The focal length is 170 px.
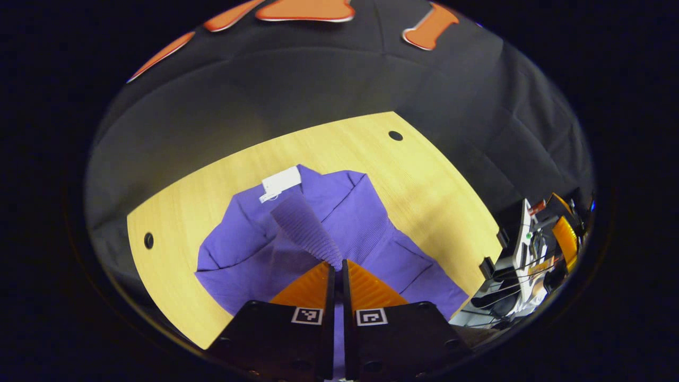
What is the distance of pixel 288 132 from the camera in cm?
45.7

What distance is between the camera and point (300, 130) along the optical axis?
0.472 meters

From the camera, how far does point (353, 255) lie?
0.998ft

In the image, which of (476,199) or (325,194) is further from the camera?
(476,199)

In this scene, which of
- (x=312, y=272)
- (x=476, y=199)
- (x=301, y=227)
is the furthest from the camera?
(x=476, y=199)

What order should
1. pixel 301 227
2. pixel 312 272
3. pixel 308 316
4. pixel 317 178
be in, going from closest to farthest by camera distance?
1. pixel 308 316
2. pixel 312 272
3. pixel 301 227
4. pixel 317 178

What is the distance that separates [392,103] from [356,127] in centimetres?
19.1

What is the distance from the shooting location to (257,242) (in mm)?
290

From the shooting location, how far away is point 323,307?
0.235 feet

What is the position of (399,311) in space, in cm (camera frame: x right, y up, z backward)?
(3.0, -6.6, -6.1)

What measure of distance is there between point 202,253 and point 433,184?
61.7 centimetres

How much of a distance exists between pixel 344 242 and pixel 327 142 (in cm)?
31.1

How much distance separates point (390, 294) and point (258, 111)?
0.428 meters

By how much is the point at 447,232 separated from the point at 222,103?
63.2 centimetres

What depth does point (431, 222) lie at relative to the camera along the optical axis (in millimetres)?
377

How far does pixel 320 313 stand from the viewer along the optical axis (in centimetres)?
6.4

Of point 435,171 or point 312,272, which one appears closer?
point 312,272

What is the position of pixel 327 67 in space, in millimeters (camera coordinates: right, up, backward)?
(-25, 310, -267)

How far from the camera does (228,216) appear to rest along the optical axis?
0.304 metres

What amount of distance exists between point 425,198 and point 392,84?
40.3 cm

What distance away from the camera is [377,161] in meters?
0.451

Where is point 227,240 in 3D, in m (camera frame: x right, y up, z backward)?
(-0.226, -0.107, -0.279)

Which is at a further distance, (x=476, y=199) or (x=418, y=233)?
(x=476, y=199)
